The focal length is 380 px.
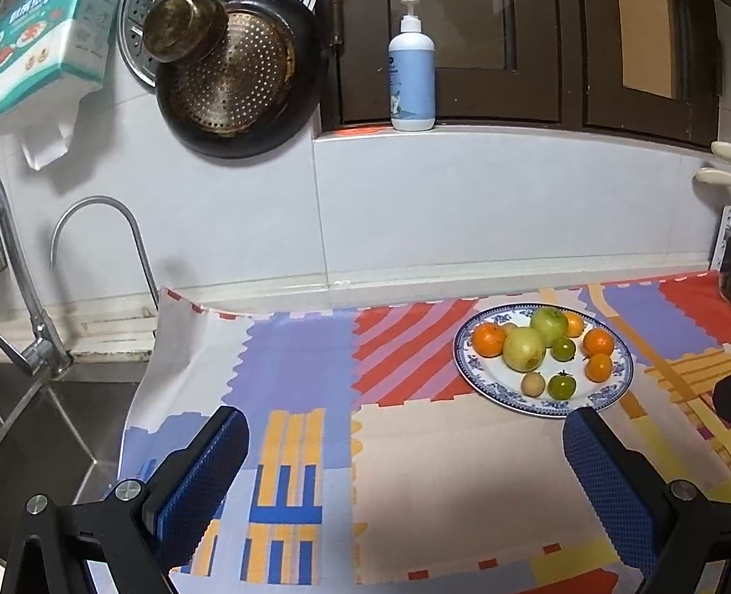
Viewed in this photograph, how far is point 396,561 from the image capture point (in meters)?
0.228

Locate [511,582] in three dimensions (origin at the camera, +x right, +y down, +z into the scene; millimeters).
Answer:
(95, 198, 196)

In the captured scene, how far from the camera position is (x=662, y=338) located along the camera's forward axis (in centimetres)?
41.1

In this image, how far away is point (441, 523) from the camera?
252mm

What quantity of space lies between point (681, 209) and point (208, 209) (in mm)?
762

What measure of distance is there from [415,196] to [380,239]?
76mm

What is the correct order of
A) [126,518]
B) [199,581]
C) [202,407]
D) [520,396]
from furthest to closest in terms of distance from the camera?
[202,407]
[520,396]
[199,581]
[126,518]

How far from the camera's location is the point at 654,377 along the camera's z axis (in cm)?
35.2

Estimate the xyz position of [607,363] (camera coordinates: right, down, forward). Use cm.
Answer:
(26.3, 7.3, 35.4)

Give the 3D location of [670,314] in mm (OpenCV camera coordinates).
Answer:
(473, 26, 458)

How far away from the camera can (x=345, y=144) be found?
0.457m

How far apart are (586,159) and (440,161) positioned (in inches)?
8.56

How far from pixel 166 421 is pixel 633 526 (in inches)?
17.33

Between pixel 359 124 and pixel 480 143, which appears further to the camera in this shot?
pixel 359 124

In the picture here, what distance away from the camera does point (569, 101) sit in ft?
1.568

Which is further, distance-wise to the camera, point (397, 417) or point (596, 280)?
point (596, 280)

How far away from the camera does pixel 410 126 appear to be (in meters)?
0.457

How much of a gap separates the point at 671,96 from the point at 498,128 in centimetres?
38.7

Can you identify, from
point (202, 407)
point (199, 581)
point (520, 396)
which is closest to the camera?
point (199, 581)

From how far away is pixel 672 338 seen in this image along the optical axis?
0.406 m

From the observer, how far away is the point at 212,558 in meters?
0.232

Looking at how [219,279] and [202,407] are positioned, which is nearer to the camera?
[202,407]

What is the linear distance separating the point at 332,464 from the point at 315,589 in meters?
0.122
